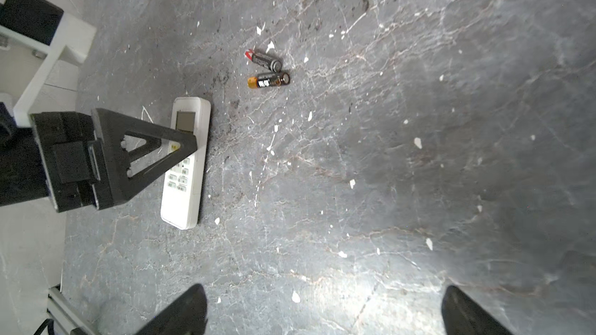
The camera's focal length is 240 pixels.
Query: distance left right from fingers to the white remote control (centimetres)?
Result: 15.1 cm left
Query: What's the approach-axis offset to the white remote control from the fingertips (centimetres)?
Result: 15.8 cm
